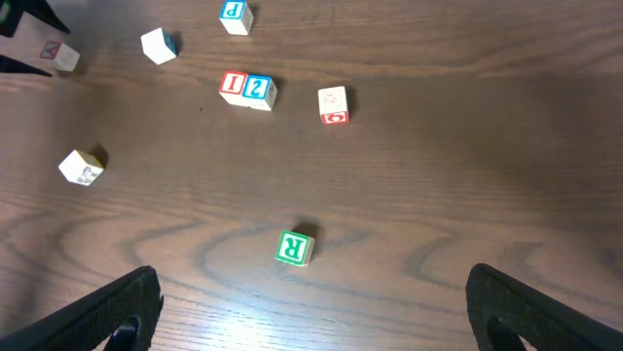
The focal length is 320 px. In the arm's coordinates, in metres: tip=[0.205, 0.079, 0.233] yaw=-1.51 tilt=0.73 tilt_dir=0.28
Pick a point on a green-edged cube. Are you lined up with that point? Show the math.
Green-edged cube: at (295, 249)
Where the gripper would land if lowered vertically: (356, 272)
Offset right in the image ≈ -0.057 m
Offset up in the image ≈ 0.022 m
Image right, in the arm's axes = (cos(yaw), sin(yaw)) = (cos(-1.51), sin(-1.51)) = (0.061, -0.998)
Image up, in the arm's axes = (-sin(yaw), cos(yaw)) = (0.998, 0.061)
Move = offset right · image right + offset up · image up = -0.057 · (0.061, -0.998) + 0.022 · (0.998, 0.061) = (0.018, 0.058) m
New position = tip + move = (0.205, 0.079) + (0.018, 0.058) = (0.223, 0.137) m
Length of the move = √(0.018² + 0.058²) = 0.061 m
Lined up (within 0.02 m)? 0.061 ≥ 0.02, so no
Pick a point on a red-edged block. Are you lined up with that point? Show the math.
Red-edged block: at (338, 117)
Where the gripper would land if lowered vertically: (356, 272)
Offset right in the image ≈ -0.012 m
Offset up in the image ≈ 0.165 m
Image right, in the arm's axes = (cos(yaw), sin(yaw)) = (cos(-1.51), sin(-1.51)) = (0.061, -0.998)
Image up, in the arm's axes = (-sin(yaw), cos(yaw)) = (0.998, 0.061)
Move = offset right · image right + offset up · image up = -0.012 · (0.061, -0.998) + 0.165 · (0.998, 0.061) = (0.164, 0.022) m
New position = tip + move = (0.205, 0.079) + (0.164, 0.022) = (0.369, 0.101) m
Length of the move = √(0.164² + 0.022²) = 0.165 m
Lined up (within 0.02 m)? 0.165 ≥ 0.02, so no
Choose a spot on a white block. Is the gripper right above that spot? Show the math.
White block: at (81, 167)
Where the gripper would land if lowered vertically: (356, 272)
Offset right in the image ≈ -0.332 m
Offset up in the image ≈ 0.121 m
Image right, in the arm's axes = (cos(yaw), sin(yaw)) = (cos(-1.51), sin(-1.51)) = (0.061, -0.998)
Image up, in the arm's axes = (-sin(yaw), cos(yaw)) = (0.998, 0.061)
Move = offset right · image right + offset up · image up = -0.332 · (0.061, -0.998) + 0.121 · (0.998, 0.061) = (0.101, 0.339) m
New position = tip + move = (0.205, 0.079) + (0.101, 0.339) = (0.306, 0.418) m
Length of the move = √(0.101² + 0.339²) = 0.354 m
Lined up (within 0.02 m)? 0.354 ≥ 0.02, so no
